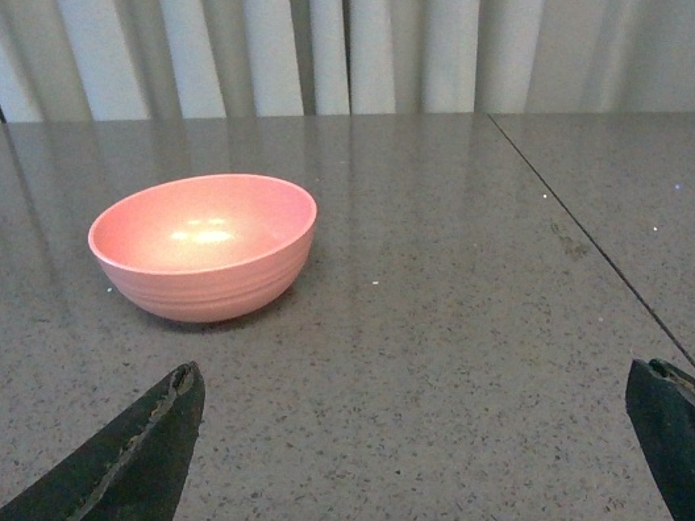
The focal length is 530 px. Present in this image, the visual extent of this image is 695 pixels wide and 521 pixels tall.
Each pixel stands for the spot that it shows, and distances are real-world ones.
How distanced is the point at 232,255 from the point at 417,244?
14.3 cm

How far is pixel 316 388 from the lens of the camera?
0.908ft

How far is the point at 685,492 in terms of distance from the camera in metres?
0.084

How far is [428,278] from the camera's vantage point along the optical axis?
0.366 metres

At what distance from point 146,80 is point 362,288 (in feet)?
1.789

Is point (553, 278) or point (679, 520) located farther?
point (553, 278)

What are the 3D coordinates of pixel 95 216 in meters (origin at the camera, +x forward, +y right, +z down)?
(0.472, -0.226, -0.040)

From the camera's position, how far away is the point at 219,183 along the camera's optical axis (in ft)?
1.286

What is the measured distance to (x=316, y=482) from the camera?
0.228 metres

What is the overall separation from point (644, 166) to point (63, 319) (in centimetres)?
54.9

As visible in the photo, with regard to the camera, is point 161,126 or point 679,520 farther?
point 161,126

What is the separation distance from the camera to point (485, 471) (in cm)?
22.9

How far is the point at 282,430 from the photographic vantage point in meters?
0.253

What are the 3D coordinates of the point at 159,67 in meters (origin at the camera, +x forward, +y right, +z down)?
(0.726, -0.260, -0.268)

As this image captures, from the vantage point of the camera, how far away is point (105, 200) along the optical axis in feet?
1.643

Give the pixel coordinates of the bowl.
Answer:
[205, 265]

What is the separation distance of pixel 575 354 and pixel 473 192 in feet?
0.757

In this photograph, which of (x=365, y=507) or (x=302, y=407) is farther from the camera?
(x=302, y=407)
